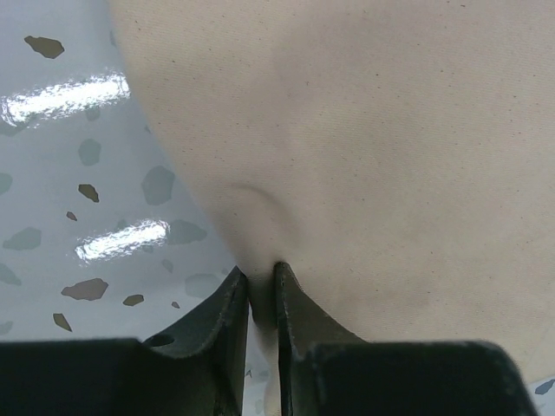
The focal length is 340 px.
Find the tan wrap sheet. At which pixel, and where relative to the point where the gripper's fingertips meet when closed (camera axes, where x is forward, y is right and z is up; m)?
[373,130], offset (-0.001, 0.047, 0.059)

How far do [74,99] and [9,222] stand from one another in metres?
0.063

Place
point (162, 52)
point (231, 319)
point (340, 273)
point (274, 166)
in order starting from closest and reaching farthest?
point (231, 319) → point (162, 52) → point (274, 166) → point (340, 273)

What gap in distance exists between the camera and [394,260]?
0.537 feet

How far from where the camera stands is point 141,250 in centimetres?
16.4

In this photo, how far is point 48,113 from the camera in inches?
5.41

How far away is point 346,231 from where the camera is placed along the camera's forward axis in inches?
6.19

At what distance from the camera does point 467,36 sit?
139 millimetres

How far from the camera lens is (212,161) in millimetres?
142

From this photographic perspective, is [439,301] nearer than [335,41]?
No

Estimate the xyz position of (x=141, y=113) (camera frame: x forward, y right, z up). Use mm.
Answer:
(144, -61, 42)

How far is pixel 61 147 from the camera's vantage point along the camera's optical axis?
14.2 centimetres

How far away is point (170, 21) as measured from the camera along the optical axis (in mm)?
120

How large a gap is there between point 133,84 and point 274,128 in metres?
0.057

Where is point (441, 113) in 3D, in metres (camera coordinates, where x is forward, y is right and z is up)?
(0.148, 0.070, 0.043)

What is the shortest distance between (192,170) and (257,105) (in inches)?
1.55

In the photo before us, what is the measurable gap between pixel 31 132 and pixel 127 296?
8.6 centimetres

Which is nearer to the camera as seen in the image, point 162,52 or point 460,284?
point 162,52

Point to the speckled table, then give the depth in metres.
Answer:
[78, 173], 0.147 metres
